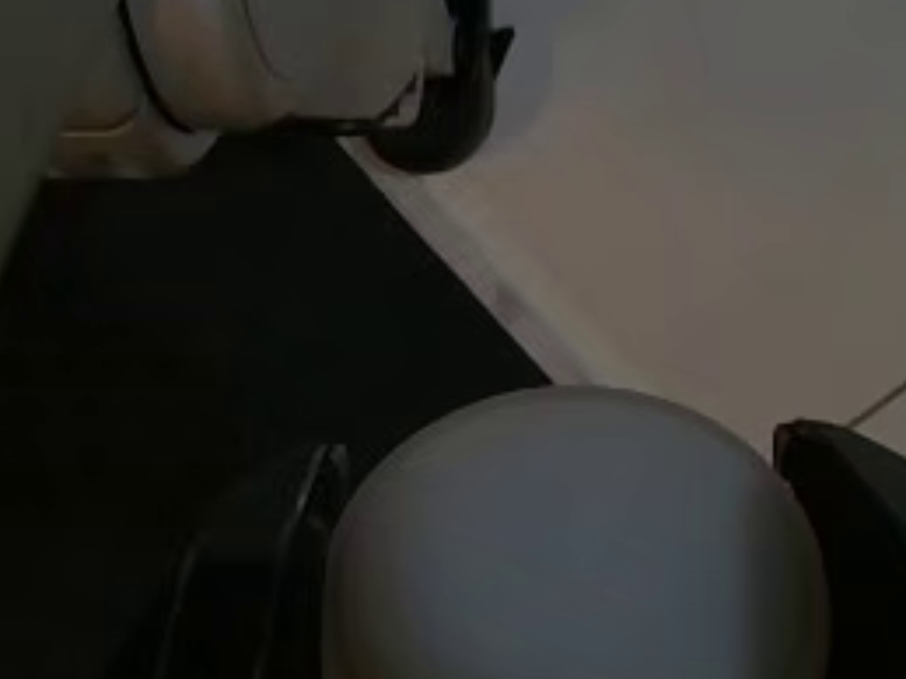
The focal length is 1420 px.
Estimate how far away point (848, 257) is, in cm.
61.9
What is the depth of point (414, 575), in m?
0.095
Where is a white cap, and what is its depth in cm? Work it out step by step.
Pixel: (575, 600)
Edges: (327, 665), (823, 665)
Apparent size = 823 - 327 = 496 px
Actual size: about 3.3 cm
Depth = focal length * actual size / apparent size = 1420 * 3.3 / 496 = 9.4 cm
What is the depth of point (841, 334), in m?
0.628
